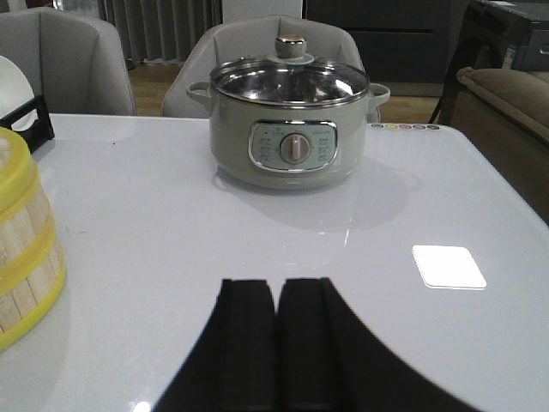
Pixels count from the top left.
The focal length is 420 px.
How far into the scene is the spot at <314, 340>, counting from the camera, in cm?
9.2cm

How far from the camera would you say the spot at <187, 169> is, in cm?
68.0cm

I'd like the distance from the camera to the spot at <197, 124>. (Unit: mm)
834mm

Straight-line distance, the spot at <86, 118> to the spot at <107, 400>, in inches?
25.0in

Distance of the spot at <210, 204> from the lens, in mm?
594mm

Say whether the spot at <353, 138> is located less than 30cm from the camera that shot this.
no

